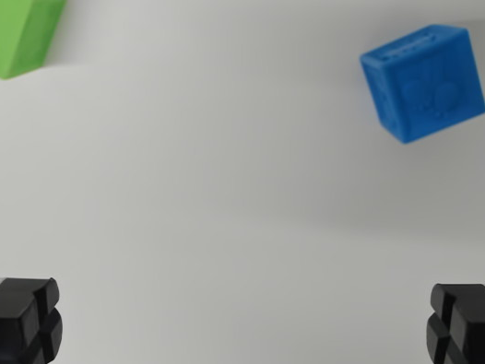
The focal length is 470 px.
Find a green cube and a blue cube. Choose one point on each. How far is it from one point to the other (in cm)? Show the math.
Green cube: at (5, 13), depth ≈ 26.6 cm
Blue cube: at (422, 76), depth ≈ 28.7 cm
Difference in the image plane ≈ 24.5 cm
Depth difference = 28.7 − 26.6 = 2.1 cm
Distance = √(difference in the image plane² + depth difference²) = √(24.5² + 2.1²) = 24.6 cm
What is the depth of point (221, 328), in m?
0.397
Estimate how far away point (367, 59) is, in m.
0.315
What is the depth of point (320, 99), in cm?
33.8
